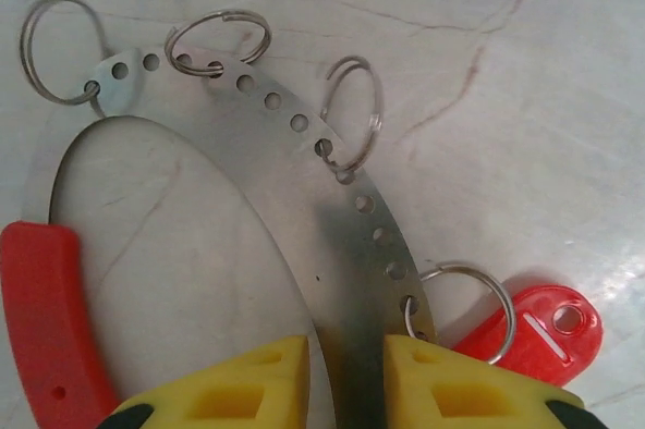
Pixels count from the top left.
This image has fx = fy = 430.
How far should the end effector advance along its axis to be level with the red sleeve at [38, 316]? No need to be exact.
1 cm
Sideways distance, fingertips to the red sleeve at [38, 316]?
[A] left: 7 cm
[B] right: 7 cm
A
